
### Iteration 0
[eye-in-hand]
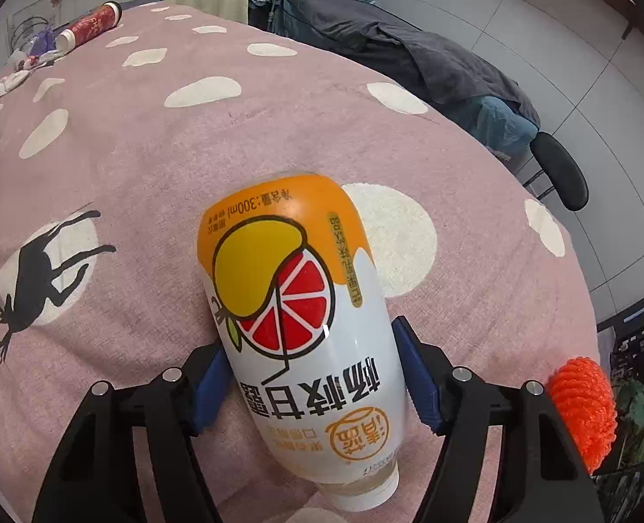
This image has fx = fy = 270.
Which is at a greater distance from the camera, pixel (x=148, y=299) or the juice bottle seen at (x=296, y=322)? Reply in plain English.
In terms of distance to the camera, between pixel (x=148, y=299) and the juice bottle seen at (x=296, y=322) the larger belongs to pixel (x=148, y=299).
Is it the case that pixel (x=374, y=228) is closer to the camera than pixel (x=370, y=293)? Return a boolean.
false
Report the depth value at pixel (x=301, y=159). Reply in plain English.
In this image, the depth of pixel (x=301, y=159) is roughly 16.0 cm.
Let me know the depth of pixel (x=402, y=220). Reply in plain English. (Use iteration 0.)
Pixel (x=402, y=220) has a depth from the camera of 15.4 cm.
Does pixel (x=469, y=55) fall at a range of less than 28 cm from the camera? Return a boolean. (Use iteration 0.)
false

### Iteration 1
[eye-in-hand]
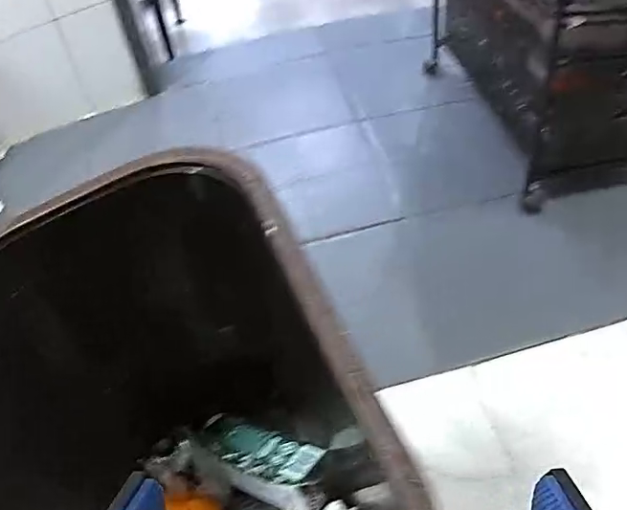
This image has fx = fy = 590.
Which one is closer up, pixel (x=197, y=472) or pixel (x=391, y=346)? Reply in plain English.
Of pixel (x=197, y=472) and pixel (x=391, y=346), the lower depth value goes to pixel (x=197, y=472).
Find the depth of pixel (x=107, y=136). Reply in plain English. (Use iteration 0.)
Along the camera's viewing axis, pixel (x=107, y=136) is 14.8 cm out.
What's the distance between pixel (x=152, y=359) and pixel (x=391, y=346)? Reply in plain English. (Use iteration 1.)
The segment joining pixel (x=152, y=359) and pixel (x=391, y=346) has a length of 46.0 cm.
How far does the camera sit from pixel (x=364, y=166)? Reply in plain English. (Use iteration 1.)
The distance from the camera to pixel (x=364, y=166) comes out to 108.2 cm.
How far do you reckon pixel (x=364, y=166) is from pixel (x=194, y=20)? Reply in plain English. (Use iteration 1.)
The actual distance between pixel (x=364, y=166) and pixel (x=194, y=20) is close to 115.7 cm.
